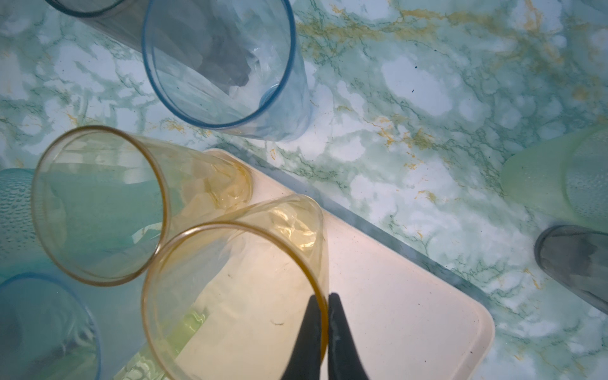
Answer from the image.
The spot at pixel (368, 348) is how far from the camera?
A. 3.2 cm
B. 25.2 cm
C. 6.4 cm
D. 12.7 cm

B.

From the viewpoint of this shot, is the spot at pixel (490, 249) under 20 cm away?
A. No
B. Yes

A.

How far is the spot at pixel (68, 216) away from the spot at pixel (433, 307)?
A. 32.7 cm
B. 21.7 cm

A.

